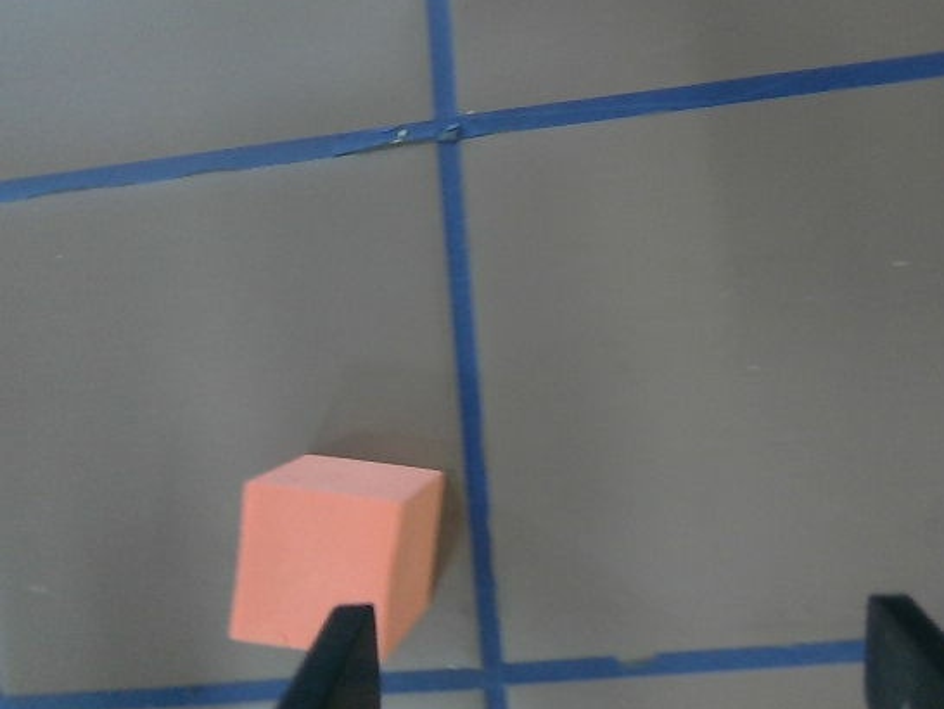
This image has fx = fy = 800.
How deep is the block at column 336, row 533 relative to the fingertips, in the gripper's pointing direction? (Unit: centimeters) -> The block at column 336, row 533 is 12.8 centimeters ahead.
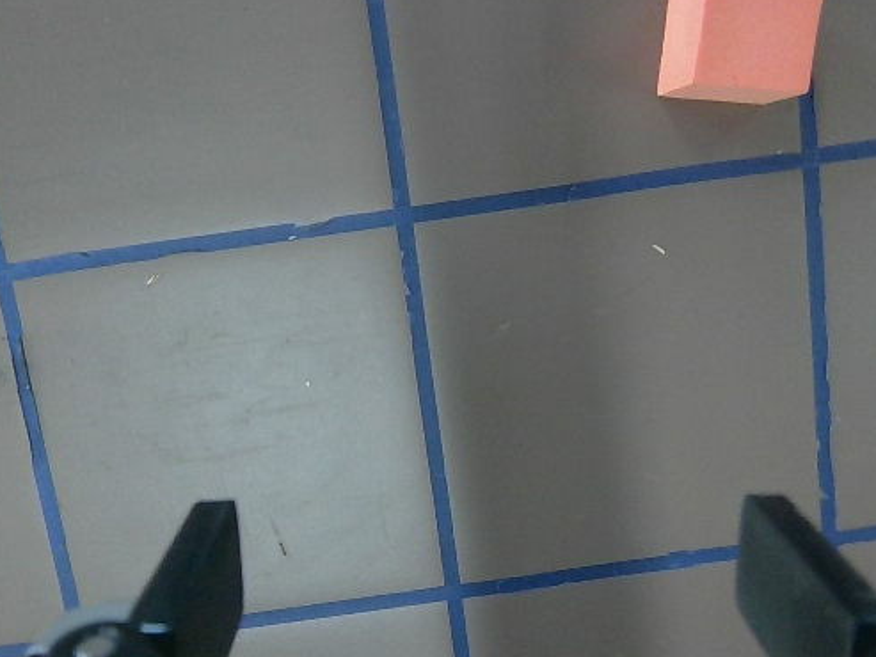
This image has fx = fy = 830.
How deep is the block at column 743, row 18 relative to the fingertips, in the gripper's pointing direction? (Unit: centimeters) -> The block at column 743, row 18 is 29.2 centimeters ahead.
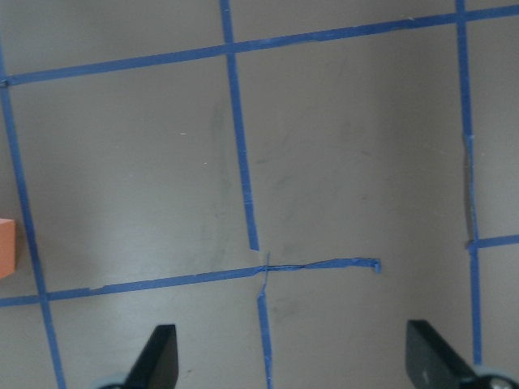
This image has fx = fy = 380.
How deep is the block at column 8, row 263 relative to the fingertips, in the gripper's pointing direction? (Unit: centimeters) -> The block at column 8, row 263 is 24.2 centimeters ahead.
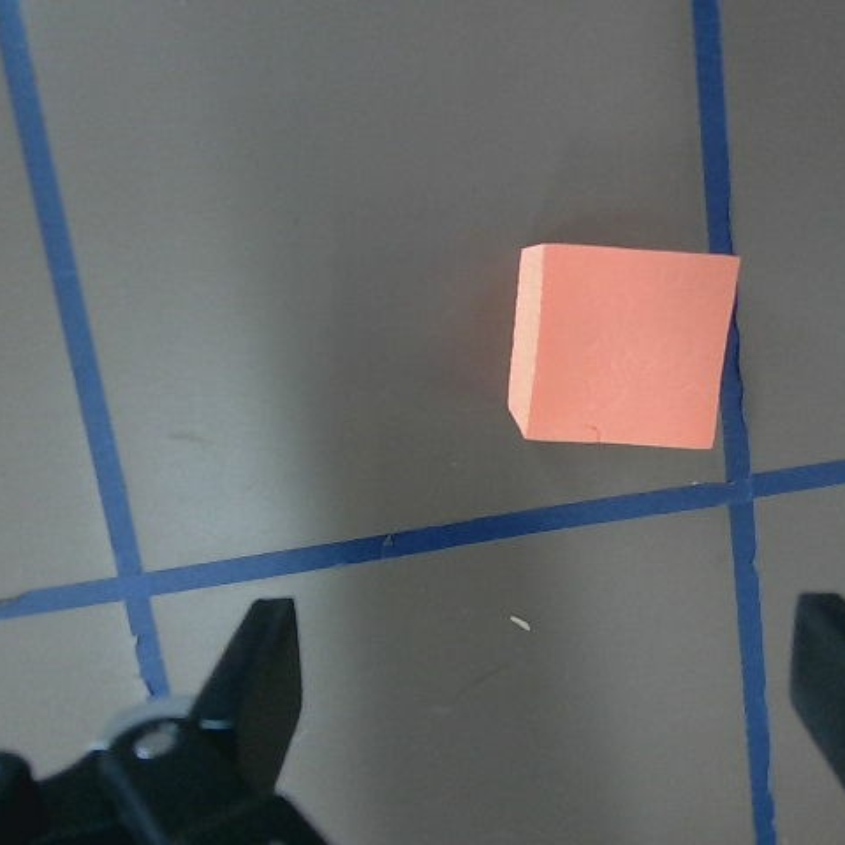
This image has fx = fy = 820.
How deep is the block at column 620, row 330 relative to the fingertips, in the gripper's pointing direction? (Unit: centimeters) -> The block at column 620, row 330 is 10.8 centimeters ahead.
